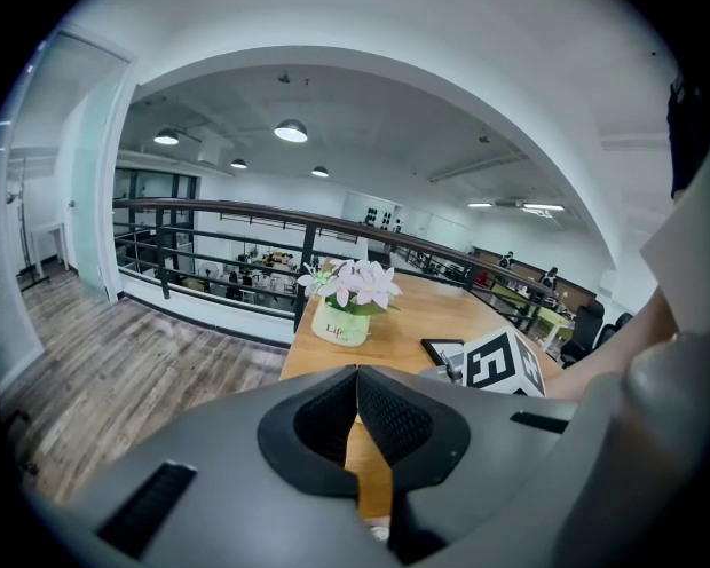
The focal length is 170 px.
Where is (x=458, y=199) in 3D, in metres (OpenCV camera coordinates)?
(4.018, -3.278, 5.756)

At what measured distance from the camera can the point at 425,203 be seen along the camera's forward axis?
19.333ft

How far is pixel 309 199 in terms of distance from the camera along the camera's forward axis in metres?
5.89

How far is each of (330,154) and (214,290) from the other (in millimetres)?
5630

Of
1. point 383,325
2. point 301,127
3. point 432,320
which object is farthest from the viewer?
point 301,127

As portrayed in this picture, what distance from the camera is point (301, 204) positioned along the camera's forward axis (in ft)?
19.52

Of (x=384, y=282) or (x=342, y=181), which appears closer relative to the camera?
(x=384, y=282)

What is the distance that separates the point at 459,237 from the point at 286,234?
7.02 metres

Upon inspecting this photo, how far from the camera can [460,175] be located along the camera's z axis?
14.395ft

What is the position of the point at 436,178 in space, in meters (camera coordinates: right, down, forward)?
(2.826, -3.670, 5.117)

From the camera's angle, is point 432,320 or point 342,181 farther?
point 342,181

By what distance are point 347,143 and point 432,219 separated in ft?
13.42

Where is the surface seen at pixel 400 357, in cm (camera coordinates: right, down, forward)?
(10.1, 16.5, 36.1)

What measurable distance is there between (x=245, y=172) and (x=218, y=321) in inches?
260.22

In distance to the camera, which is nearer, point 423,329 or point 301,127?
point 423,329

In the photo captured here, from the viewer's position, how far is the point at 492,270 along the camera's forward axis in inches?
46.82

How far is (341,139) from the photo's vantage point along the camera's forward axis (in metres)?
4.28

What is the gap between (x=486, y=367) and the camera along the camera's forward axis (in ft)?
0.43

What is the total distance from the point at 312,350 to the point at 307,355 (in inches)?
0.59

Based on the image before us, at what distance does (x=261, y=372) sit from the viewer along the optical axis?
996mm

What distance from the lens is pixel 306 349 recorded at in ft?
1.05

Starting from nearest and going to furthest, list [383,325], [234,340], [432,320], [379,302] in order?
1. [379,302]
2. [383,325]
3. [432,320]
4. [234,340]

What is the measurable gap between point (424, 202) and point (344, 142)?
11.500 ft
